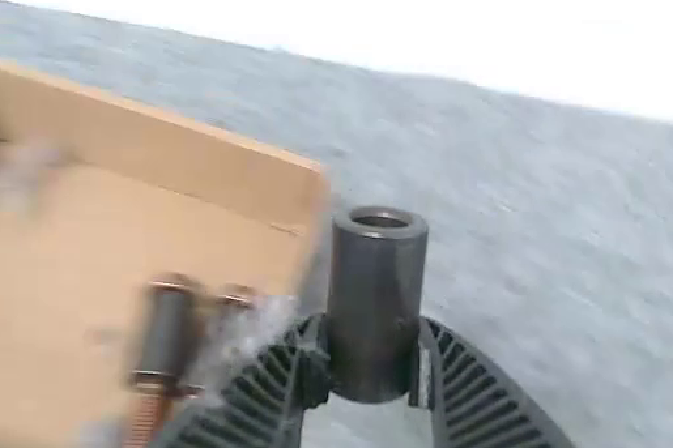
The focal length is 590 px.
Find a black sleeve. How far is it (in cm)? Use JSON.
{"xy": [378, 291], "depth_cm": 10.9}
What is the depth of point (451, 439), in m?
0.089
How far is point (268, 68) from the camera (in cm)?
38.0
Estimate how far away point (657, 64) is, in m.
0.430
